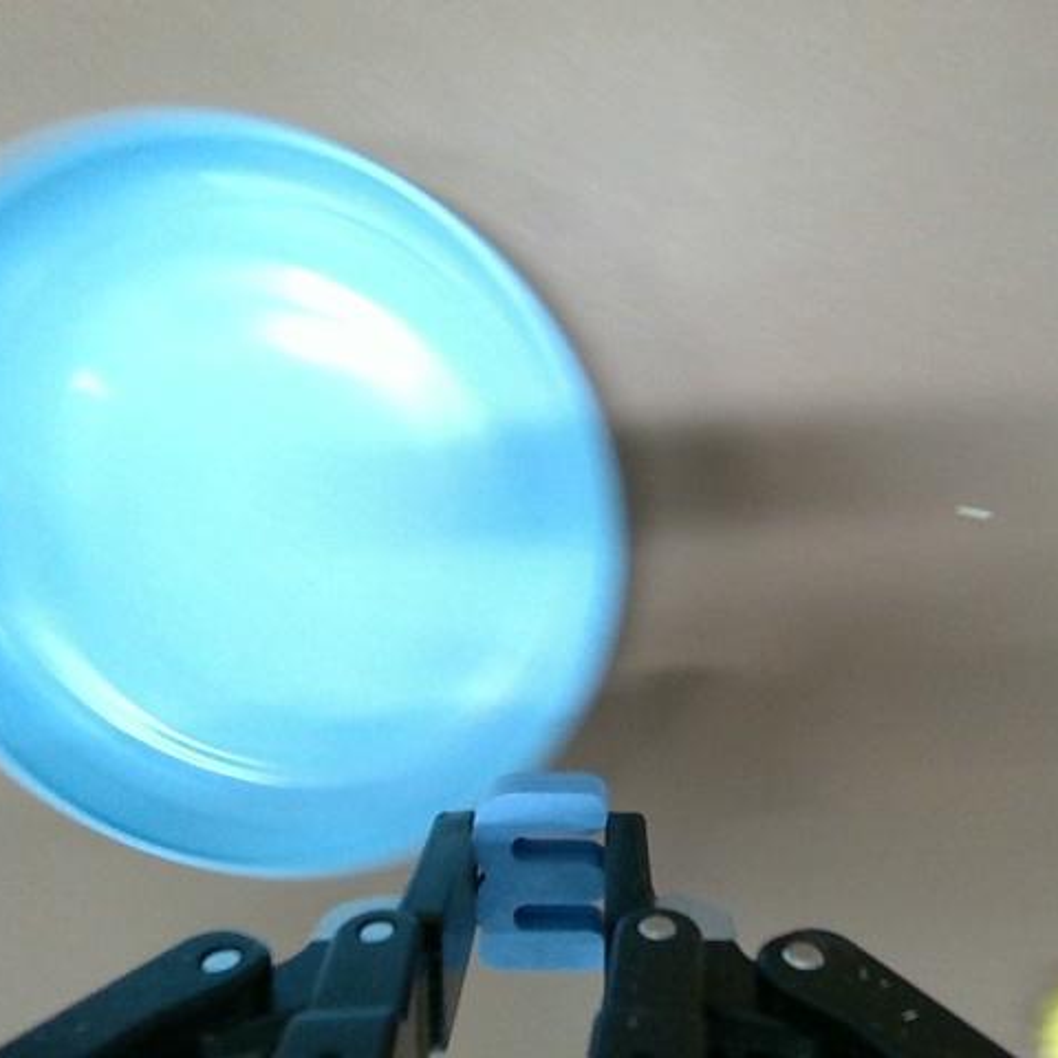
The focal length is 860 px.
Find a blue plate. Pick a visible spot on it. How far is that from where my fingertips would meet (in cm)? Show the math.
Where the fingertips would meet: at (537, 861), depth ≈ 16.4 cm
Blue plate: at (254, 497), depth ≈ 23.3 cm
Forward = object depth − fingertip depth = 23.3 − 16.4 = 6.9 cm
Right of the fingertips ≈ -8.2 cm
Down from the fingertips ≈ -7.4 cm
Distance = √(forward² + right² + down²) = √(6.9² + (-8.2)² + (-7.4)²) = 13.0 cm
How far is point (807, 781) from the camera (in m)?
0.250
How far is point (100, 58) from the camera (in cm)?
21.4
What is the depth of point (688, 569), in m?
0.236
